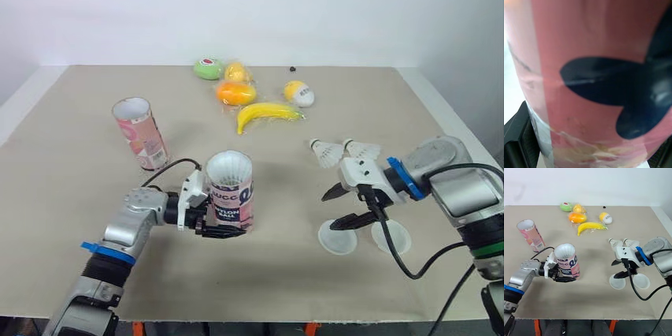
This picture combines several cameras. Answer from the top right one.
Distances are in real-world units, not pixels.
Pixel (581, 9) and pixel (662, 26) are 2.6 cm apart.
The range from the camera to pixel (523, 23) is 4.6 cm.
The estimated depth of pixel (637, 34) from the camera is 4.4 cm.
